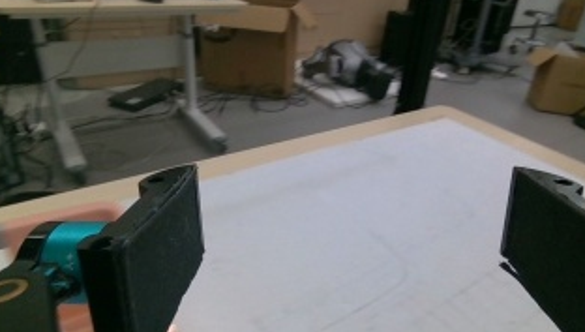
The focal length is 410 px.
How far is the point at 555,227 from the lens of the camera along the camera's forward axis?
77 millimetres

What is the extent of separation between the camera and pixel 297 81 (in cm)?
259.7

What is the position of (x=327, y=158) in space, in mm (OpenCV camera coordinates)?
(45, -10, 524)

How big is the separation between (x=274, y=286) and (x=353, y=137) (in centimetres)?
34.3

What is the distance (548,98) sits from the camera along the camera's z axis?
251.5cm

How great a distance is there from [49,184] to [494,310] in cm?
158.7

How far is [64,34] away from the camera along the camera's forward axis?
69.29 inches

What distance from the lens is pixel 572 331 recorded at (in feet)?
0.235

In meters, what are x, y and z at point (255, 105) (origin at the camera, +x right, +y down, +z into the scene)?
(-0.201, -0.335, 2.285)

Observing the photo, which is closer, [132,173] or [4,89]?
[132,173]

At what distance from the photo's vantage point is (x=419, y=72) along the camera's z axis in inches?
57.77

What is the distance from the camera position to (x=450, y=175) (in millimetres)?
510

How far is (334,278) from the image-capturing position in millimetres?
340

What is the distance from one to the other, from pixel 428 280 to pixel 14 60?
2601 millimetres

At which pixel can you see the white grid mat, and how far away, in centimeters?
(366, 226), 40.6 centimeters

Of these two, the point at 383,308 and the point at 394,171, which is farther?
the point at 394,171

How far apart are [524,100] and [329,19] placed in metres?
1.497

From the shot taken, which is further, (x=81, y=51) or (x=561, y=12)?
(x=561, y=12)
